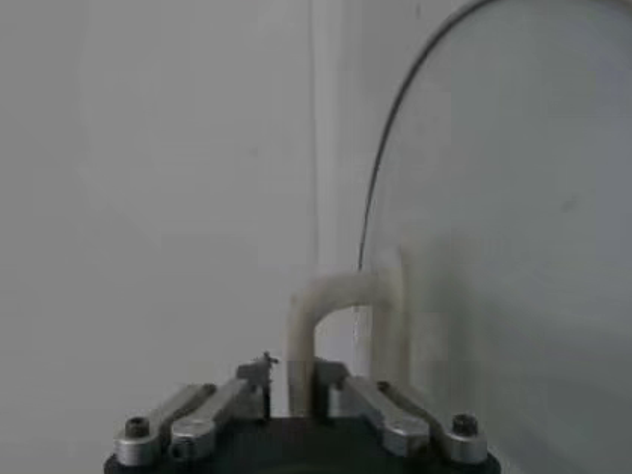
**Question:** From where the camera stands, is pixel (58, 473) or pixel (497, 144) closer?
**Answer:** pixel (497, 144)

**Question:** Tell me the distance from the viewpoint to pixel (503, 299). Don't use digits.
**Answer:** eighteen centimetres

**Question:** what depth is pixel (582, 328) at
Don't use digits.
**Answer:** fourteen centimetres

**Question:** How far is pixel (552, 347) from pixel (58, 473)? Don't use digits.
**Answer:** fifty-three centimetres

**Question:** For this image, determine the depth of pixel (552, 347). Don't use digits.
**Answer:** sixteen centimetres

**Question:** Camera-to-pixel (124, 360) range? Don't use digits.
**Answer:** fifty-one centimetres

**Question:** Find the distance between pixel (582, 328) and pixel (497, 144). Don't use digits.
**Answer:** seven centimetres

